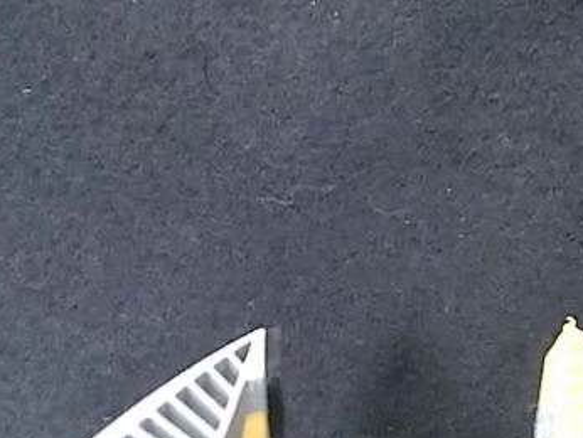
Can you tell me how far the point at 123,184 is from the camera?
0.156m

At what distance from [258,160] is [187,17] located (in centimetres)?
3.5

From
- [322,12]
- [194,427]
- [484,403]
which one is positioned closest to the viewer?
[194,427]

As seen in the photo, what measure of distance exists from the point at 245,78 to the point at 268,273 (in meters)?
0.041

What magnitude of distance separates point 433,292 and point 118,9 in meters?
0.088

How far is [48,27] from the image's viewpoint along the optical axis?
16.5 cm

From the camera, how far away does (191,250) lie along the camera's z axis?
15.1 cm

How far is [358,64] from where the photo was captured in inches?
6.10

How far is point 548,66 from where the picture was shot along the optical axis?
0.492ft

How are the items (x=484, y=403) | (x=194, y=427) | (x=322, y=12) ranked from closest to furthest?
(x=194, y=427) → (x=484, y=403) → (x=322, y=12)

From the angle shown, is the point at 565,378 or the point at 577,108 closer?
the point at 565,378

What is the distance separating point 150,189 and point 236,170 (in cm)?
1.8

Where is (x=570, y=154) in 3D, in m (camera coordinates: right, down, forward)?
(0.053, -0.012, 0.146)

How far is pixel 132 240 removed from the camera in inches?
6.02

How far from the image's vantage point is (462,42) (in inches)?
6.03

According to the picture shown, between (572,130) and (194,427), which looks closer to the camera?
(194,427)

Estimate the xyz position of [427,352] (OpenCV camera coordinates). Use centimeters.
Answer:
(2.5, 2.5, 14.1)

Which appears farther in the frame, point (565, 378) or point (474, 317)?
point (474, 317)

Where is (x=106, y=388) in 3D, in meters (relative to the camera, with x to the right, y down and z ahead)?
(-0.035, 0.032, 0.147)

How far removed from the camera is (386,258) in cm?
14.6

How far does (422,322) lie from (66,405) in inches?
2.74

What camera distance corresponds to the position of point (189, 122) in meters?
0.157
